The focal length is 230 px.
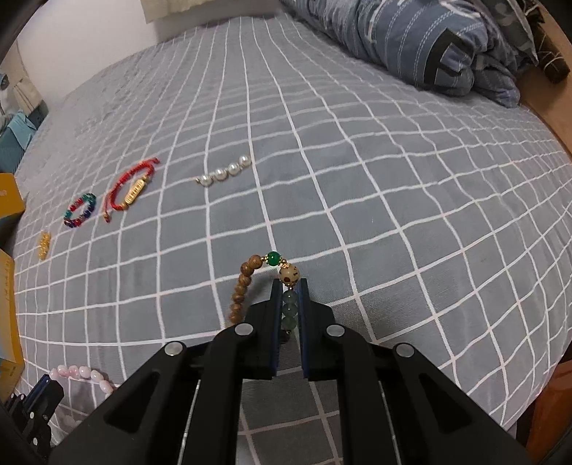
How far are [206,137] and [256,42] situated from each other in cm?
56.1

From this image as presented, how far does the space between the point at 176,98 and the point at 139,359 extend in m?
0.447

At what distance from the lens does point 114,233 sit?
7.21 inches

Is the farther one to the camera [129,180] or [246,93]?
[246,93]

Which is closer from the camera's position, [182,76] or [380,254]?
[380,254]

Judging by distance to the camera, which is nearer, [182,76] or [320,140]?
[320,140]

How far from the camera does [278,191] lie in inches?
7.50

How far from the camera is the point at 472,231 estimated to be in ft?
0.489

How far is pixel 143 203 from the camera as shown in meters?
0.199

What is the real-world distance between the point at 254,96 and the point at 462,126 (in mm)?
311

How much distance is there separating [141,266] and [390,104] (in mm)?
344

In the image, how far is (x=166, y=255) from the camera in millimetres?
169

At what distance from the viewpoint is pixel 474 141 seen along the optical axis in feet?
0.655

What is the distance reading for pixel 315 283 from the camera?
0.151 meters

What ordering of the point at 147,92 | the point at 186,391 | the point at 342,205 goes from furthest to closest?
the point at 147,92 → the point at 342,205 → the point at 186,391

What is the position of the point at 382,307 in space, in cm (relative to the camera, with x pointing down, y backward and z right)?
(5.1, -13.7, 6.5)

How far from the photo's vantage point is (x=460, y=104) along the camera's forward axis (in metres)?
0.260

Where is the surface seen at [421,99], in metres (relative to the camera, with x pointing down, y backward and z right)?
(-0.210, -0.261, 0.211)

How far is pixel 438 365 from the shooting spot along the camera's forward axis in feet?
0.351

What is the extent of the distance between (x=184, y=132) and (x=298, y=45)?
19.13 inches

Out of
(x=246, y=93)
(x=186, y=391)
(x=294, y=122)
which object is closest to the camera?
(x=186, y=391)

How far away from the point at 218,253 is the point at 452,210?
206 millimetres

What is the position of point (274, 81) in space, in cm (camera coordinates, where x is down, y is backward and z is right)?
(-26.2, -32.8, -2.2)
